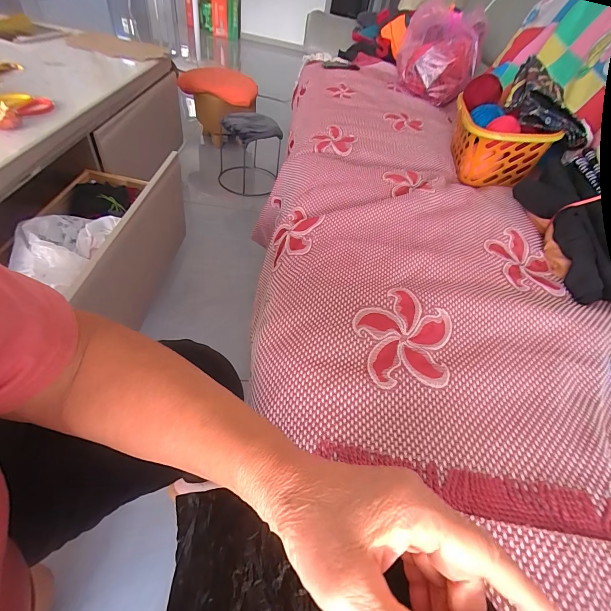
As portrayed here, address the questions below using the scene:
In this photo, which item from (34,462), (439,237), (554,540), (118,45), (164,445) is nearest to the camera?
(164,445)

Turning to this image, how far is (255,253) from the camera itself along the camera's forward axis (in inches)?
48.74

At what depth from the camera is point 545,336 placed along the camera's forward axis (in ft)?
1.381

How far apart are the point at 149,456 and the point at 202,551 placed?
0.136 metres

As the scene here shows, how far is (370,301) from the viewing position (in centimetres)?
43.8

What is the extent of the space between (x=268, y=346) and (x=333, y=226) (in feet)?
0.849

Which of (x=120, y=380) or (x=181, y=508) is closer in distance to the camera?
(x=120, y=380)

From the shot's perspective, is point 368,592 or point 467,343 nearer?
point 368,592

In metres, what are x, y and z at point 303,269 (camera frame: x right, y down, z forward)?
(-0.004, -0.057, 0.497)

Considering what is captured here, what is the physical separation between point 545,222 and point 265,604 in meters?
0.737

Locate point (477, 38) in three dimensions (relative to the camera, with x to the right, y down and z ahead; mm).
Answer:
(668, -1037, 1210)

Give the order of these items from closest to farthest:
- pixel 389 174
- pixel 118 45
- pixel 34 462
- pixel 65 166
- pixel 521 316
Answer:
pixel 34 462, pixel 521 316, pixel 389 174, pixel 65 166, pixel 118 45

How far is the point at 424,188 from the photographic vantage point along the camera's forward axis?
0.645m

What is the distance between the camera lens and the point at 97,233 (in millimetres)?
629

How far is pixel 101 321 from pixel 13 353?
2.89 inches

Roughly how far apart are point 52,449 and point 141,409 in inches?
7.80

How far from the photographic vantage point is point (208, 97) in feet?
5.017

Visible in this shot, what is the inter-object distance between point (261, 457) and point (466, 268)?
1.484 feet

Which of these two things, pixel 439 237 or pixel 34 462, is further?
pixel 439 237

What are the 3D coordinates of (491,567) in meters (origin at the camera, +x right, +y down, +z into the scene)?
(0.084, 0.119, 0.141)

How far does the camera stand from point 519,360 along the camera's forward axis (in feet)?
1.283

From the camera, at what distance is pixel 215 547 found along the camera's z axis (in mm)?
285

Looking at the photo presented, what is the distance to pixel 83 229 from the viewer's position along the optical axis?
0.626 meters
